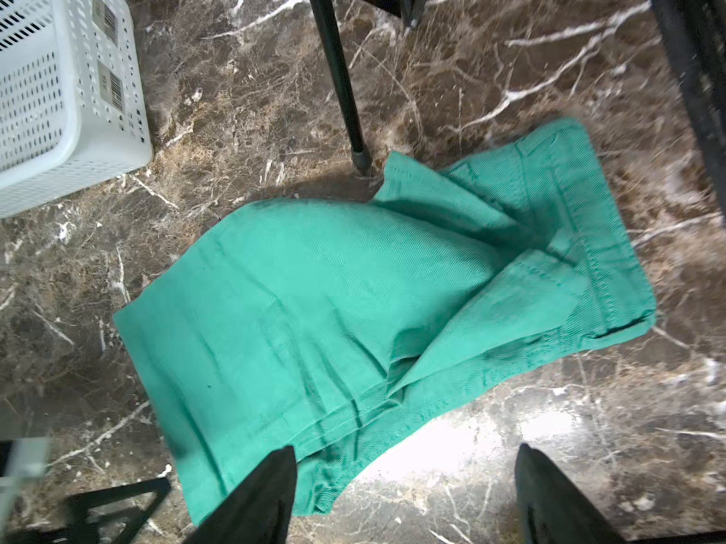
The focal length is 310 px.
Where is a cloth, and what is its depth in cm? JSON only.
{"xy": [333, 319], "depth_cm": 30.1}
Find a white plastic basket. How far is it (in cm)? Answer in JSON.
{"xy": [62, 156], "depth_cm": 28.9}
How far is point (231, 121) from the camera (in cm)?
36.8
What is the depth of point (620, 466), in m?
0.268
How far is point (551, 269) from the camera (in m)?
0.230
